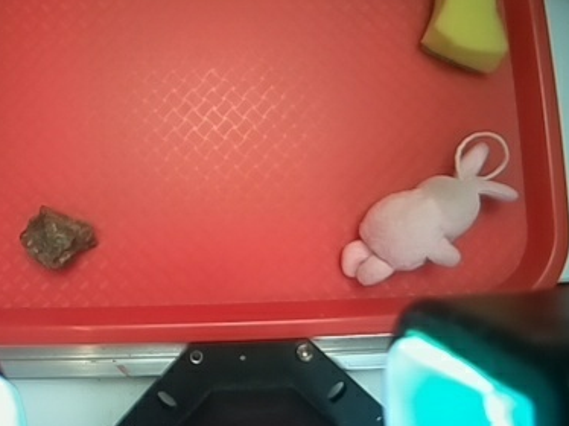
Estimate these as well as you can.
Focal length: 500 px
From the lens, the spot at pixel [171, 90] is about 12.1in away.
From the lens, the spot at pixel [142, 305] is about 11.6in away.
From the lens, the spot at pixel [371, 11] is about 13.0in away.
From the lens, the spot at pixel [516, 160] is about 12.9in away.
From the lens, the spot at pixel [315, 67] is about 12.6in away.
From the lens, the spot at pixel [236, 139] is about 12.2in away.
